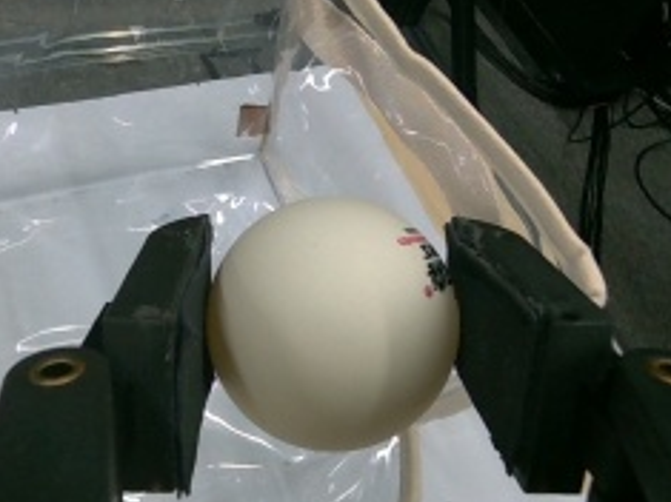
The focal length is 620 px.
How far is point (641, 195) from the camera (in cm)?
142.7
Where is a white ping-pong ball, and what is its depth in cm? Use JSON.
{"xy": [332, 323], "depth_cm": 8.8}
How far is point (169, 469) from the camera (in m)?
0.078
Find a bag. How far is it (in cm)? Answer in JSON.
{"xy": [29, 218], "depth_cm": 36.5}
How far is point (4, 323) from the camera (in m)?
0.331
